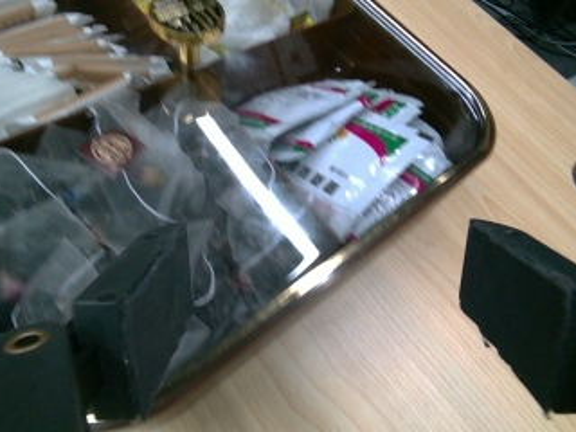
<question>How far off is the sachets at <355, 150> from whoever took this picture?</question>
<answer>~8.0 inches</answer>
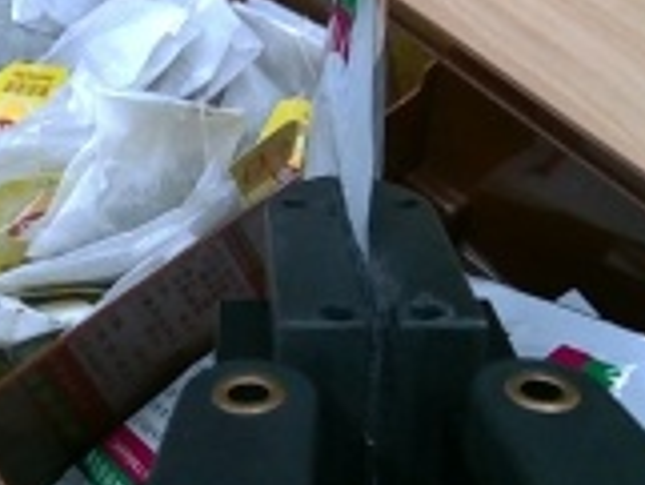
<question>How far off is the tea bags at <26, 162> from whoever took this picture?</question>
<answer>~7.2 inches</answer>
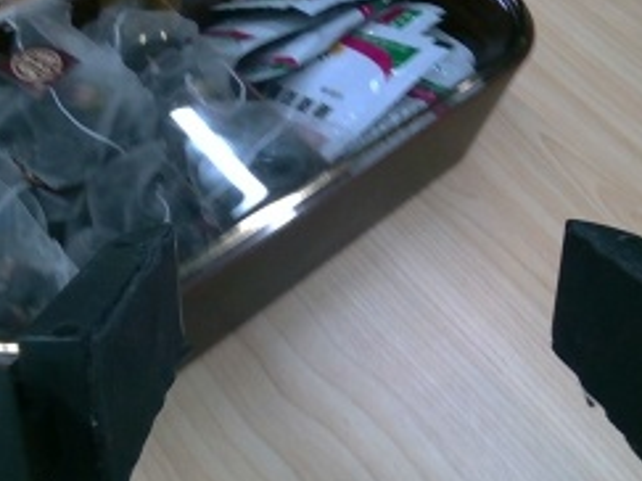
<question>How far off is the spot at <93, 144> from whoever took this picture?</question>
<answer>~6.9 inches</answer>
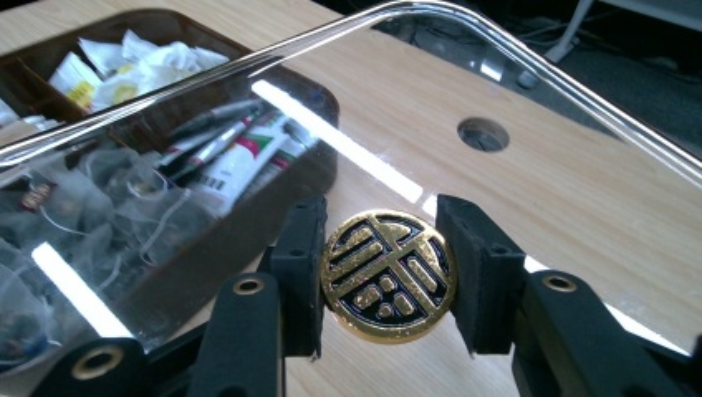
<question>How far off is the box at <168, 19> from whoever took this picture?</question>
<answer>~13.4 inches</answer>
